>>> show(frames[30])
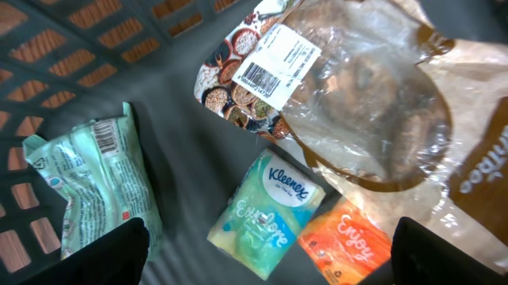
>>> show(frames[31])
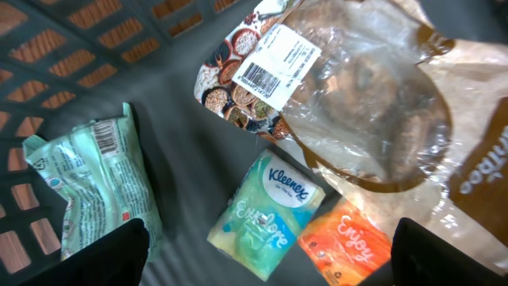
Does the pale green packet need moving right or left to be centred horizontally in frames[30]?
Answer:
right
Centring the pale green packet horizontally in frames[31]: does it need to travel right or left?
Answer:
right
